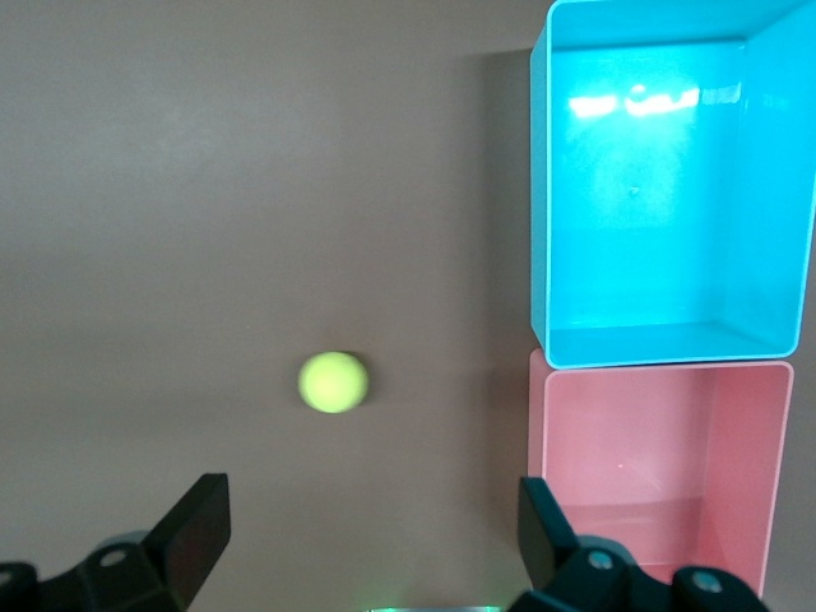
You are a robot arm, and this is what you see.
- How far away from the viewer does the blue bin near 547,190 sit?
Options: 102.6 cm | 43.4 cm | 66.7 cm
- 43.4 cm
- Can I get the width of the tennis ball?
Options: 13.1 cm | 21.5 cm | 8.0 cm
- 8.0 cm
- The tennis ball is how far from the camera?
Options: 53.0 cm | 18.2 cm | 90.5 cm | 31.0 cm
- 53.0 cm
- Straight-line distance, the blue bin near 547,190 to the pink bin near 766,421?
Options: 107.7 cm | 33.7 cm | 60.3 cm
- 33.7 cm
